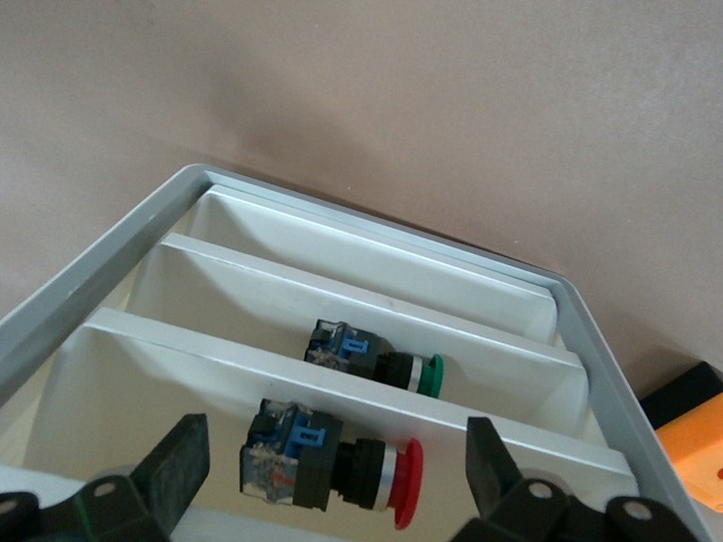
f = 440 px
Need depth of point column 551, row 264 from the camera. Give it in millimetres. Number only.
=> 319
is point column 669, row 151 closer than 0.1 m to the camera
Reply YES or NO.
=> NO
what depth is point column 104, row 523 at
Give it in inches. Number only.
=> 3.6
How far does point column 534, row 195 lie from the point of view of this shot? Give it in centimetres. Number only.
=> 29.3
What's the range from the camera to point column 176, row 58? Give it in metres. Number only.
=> 0.276
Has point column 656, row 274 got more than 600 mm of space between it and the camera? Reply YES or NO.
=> NO
